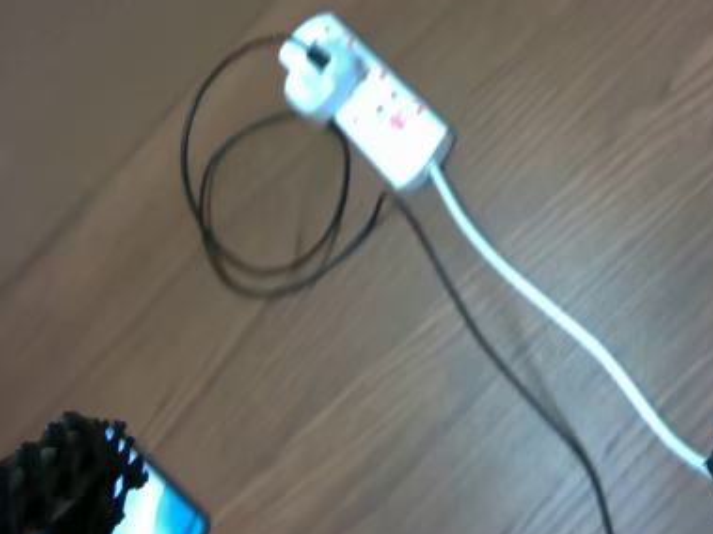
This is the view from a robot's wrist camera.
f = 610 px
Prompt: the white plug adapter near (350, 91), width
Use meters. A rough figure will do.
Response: That'd be about 0.07 m.

